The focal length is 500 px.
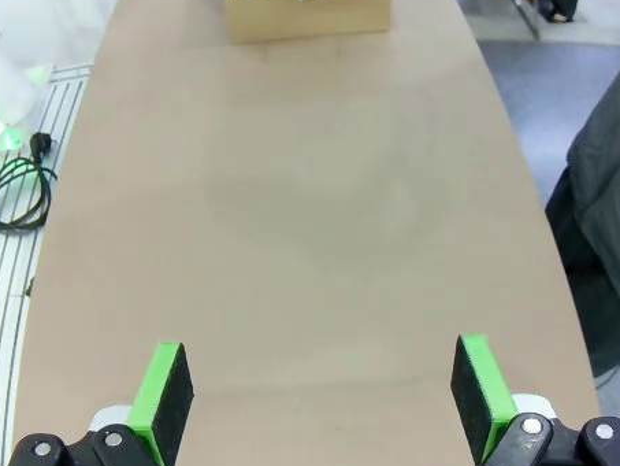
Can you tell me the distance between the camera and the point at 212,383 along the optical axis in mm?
457

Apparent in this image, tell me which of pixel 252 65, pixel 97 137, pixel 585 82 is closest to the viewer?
pixel 97 137

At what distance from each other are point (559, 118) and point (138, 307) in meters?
1.896

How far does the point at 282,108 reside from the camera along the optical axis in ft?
2.080

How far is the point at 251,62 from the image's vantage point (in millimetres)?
685

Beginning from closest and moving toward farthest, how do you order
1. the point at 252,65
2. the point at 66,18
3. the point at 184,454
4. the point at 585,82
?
the point at 184,454
the point at 252,65
the point at 66,18
the point at 585,82

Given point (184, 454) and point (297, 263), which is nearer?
point (184, 454)

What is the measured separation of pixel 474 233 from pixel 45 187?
65.4cm

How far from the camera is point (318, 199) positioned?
22.00 inches

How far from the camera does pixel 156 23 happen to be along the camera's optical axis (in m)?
0.756

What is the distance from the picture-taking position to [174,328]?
488 millimetres

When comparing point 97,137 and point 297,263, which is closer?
point 297,263

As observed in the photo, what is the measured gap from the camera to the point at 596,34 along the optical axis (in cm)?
216.5

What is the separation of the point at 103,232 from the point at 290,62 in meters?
0.348

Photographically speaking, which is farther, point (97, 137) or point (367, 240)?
point (97, 137)

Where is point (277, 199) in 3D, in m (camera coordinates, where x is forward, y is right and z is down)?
(0.562, -0.037, -0.038)

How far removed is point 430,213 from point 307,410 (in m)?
0.250

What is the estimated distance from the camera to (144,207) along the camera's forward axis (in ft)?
1.856

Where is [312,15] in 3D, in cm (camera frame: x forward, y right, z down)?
(67.5, 0.4, -31.3)

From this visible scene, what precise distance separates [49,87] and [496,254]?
2.917 ft

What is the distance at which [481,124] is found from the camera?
60.5 centimetres

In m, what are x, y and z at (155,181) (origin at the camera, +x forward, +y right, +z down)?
(0.583, -0.187, -0.061)

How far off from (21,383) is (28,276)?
26.5 cm
